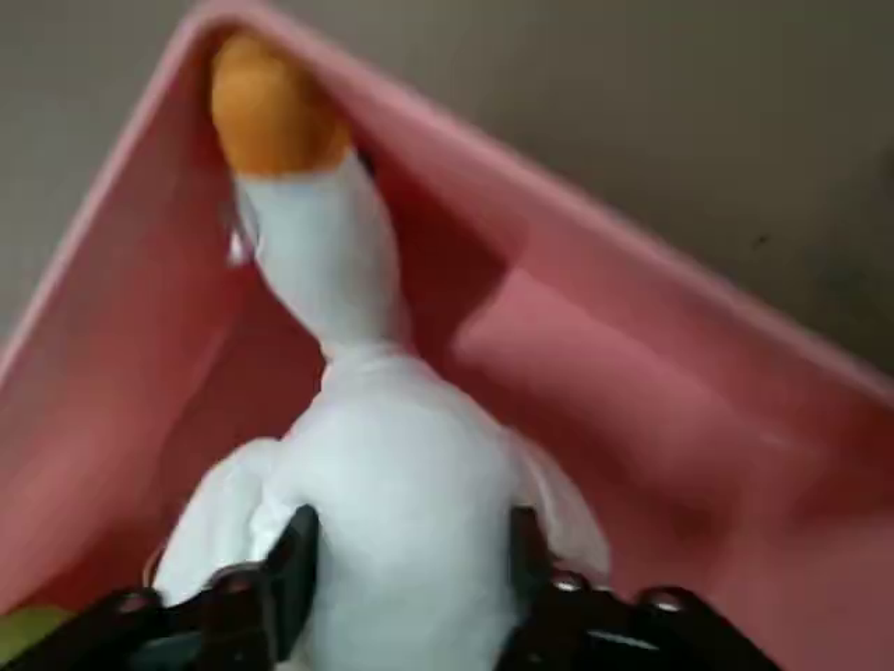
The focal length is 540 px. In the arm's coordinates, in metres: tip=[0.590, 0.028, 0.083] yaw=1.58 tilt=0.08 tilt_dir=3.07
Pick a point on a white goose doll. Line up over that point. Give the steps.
White goose doll: pixel (370, 488)
Where the gripper would land: (419, 527)
Gap right in the image ≈ -0.011 m
Gap up in the image ≈ 0.018 m
Image right, in the arm's axes = (cos(yaw), sin(yaw)) = (cos(1.58), sin(1.58)) = (-0.009, 1.000)
Image up, in the arm's axes = (-sin(yaw), cos(yaw)) = (-1.000, -0.009)
Move = gap right × image right + gap up × image up = -0.011 × (-0.009, 1.000) + 0.018 × (-1.000, -0.009) = (-0.018, -0.011) m
New position = tip + move = (0.590, 0.028) + (-0.018, -0.011) = (0.572, 0.017) m
Length of the move = √((-0.018)² + (-0.011)²) = 0.021 m
Lined up before moving (within 0.02 m)? 0.021 ≥ 0.02, so no
